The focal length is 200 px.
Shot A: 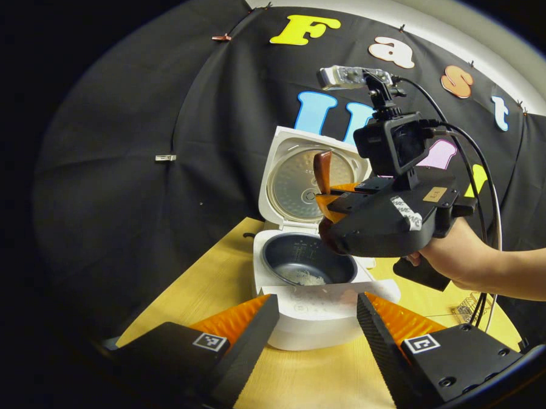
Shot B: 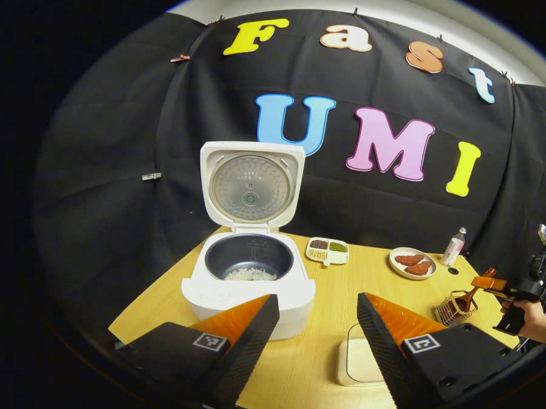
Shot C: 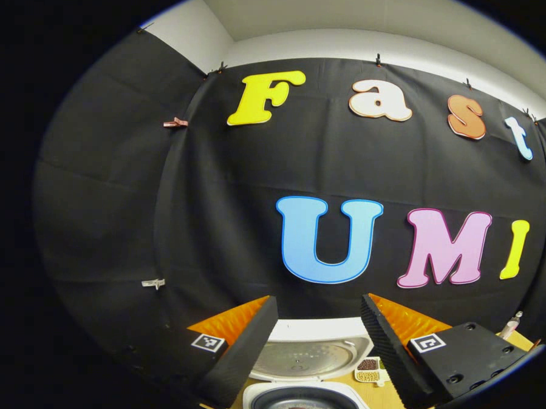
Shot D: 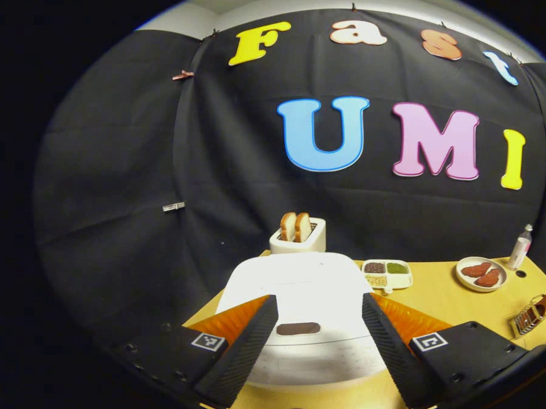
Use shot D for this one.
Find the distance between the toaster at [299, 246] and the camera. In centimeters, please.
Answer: about 48.1 cm
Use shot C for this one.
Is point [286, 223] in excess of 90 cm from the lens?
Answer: nope
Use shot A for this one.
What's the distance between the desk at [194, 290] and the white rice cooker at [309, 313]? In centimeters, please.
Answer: about 31.7 cm
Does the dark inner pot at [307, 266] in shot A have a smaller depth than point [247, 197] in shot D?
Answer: yep
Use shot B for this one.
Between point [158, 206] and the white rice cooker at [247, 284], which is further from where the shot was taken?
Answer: point [158, 206]
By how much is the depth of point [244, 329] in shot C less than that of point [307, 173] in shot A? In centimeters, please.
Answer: 31.4 cm
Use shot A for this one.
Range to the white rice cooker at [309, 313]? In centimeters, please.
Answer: about 19.8 cm
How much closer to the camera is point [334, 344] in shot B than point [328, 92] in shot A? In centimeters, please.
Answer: 33.6 cm
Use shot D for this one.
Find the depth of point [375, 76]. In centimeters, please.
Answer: about 46.7 cm
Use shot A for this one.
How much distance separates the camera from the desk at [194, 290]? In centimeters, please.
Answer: about 39.7 cm
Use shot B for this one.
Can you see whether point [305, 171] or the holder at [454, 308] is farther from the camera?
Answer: point [305, 171]
